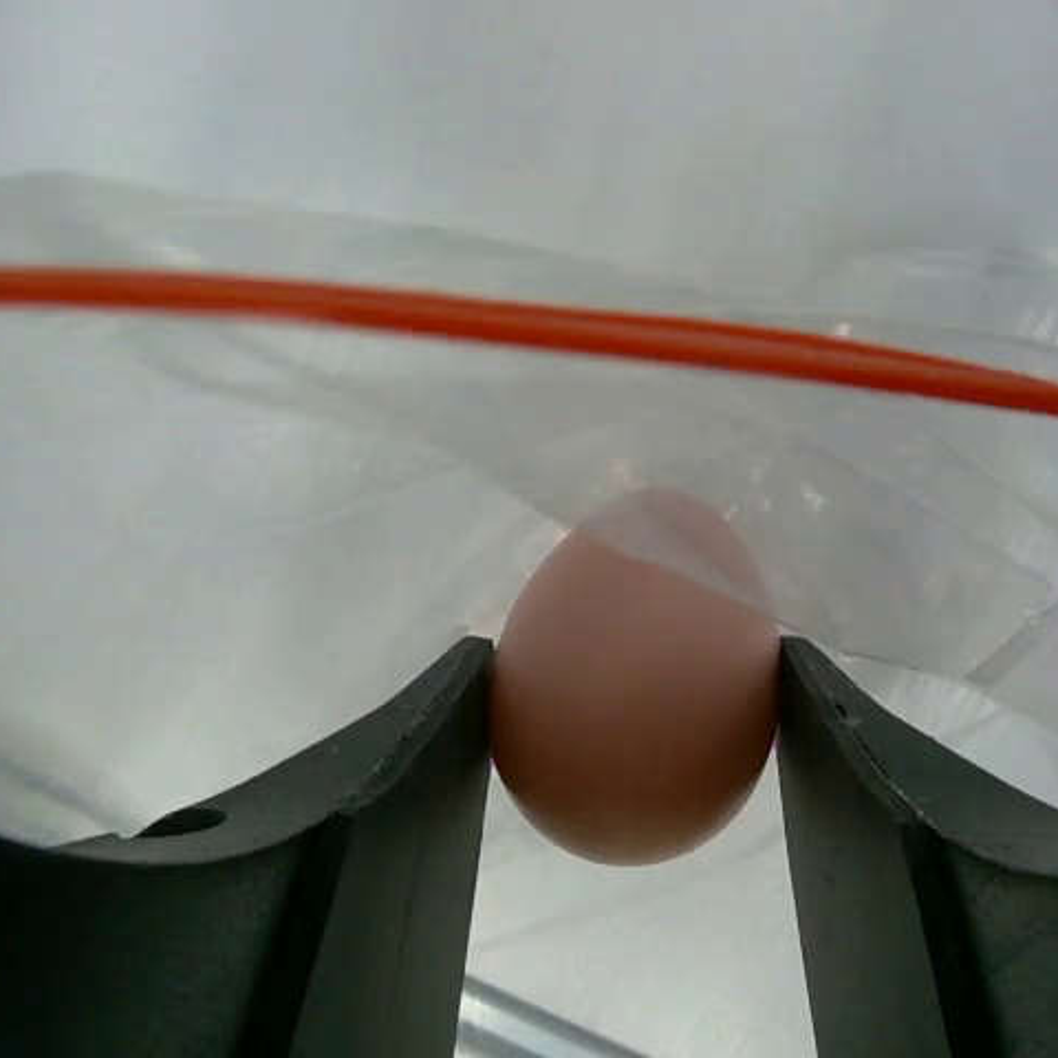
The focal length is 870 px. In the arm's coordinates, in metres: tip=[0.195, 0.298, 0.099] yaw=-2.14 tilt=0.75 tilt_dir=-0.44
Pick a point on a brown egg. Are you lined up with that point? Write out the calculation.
Brown egg: at (631, 717)
Spot straight below the gripper: (637, 653)
Error right in the picture: about 0.004 m
Error up in the picture: about 0.000 m
Picture right, in the arm's axes = (cos(yaw), sin(yaw)) = (cos(-2.14), sin(-2.14)) = (-0.539, -0.842)
Picture up, in the arm's axes = (-sin(yaw), cos(yaw)) = (0.842, -0.539)
Move = error right * picture right + error up * picture up = 0.004 * (-0.539, -0.842) + 0.000 * (0.842, -0.539) = (-0.002, -0.003) m
Target = tip + move = (0.195, 0.298) + (-0.002, -0.003) = (0.193, 0.295) m
Length of the move = sqrt((-0.002)^2 + (-0.003)^2) = 0.004 m
Lined up (within 0.02 m)? 0.004 < 0.02, so yes
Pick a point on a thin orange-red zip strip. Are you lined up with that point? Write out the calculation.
Thin orange-red zip strip: at (578, 331)
Spot straight below the gripper: (637, 653)
Error right in the picture: about -0.025 m
Error up in the picture: about 0.062 m
Picture right, in the arm's axes = (cos(yaw), sin(yaw)) = (cos(-2.14), sin(-2.14)) = (-0.539, -0.842)
Picture up, in the arm's axes = (-sin(yaw), cos(yaw)) = (0.842, -0.539)
Move = error right * picture right + error up * picture up = -0.025 * (-0.539, -0.842) + 0.062 * (0.842, -0.539) = (0.066, -0.012) m
Target = tip + move = (0.195, 0.298) + (0.066, -0.012) = (0.261, 0.286) m
Length of the move = sqrt(0.066^2 + (-0.012)^2) = 0.067 m
Lined up (within 0.02 m)? 0.067 >= 0.02, so no
